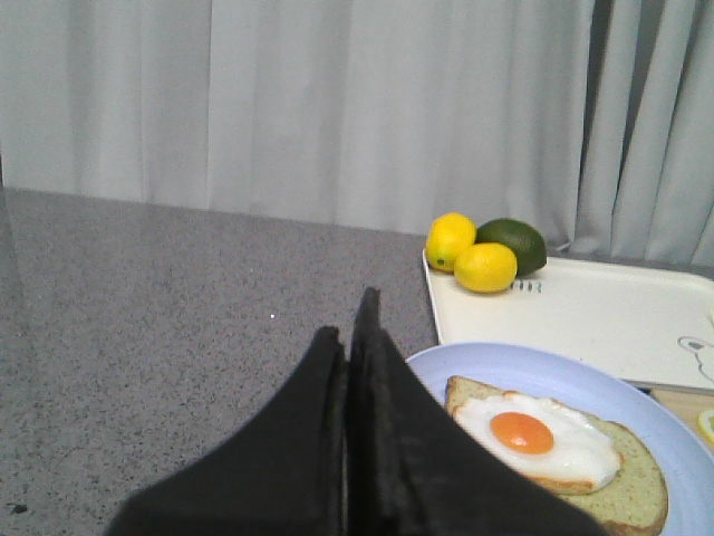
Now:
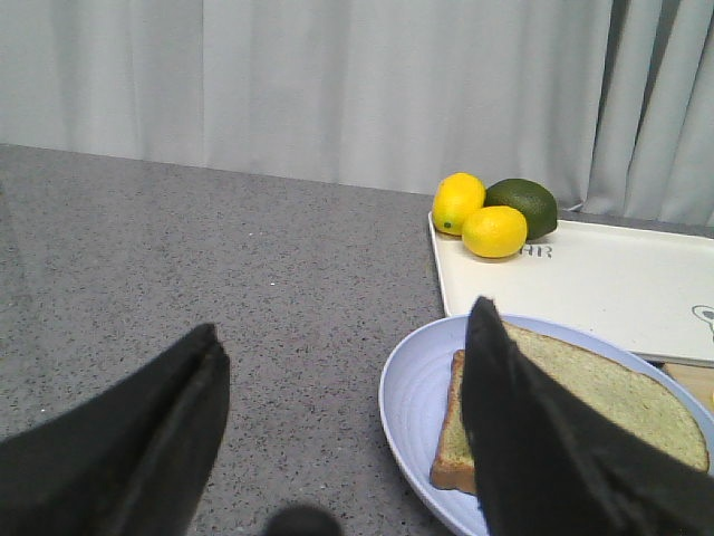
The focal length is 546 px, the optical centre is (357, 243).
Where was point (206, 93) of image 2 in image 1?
[210, 139]
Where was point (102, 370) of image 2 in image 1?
[107, 395]
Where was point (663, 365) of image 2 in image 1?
[651, 391]
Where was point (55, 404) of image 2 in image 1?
[62, 427]
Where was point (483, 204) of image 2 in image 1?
[474, 242]
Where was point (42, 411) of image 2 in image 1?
[50, 433]
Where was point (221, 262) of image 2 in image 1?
[222, 296]
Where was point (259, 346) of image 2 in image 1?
[259, 374]
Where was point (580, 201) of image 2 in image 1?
[568, 240]
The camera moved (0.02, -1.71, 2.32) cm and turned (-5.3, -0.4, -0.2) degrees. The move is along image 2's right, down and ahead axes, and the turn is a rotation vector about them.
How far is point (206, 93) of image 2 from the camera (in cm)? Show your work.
In image 1: (210, 139)
Lens distortion: small
Corrected for the turn = (210, 139) rotated by (5.3, 0.4, 0.2) degrees = (211, 85)
Disparity in y = 85 - 93 = -8 px, too small to triangulate
Depth by eye: about 71.2 cm
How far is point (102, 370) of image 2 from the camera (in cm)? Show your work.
In image 1: (107, 395)
Lens distortion: small
Corrected for the turn = (107, 395) rotated by (5.3, 0.4, 0.2) degrees = (116, 341)
Disparity in y = 341 - 370 = -29 px
Pixels from centre = 341 - 243 = 98 px
Depth = (focal length * move down - pixels from centre * move ahead) / disparity = (546 * (-1.71) - 98 * 2.32) / (-29) = (-933.66 - 227.36) / (-29) = -1161.02 / (-29) = 40.0 cm
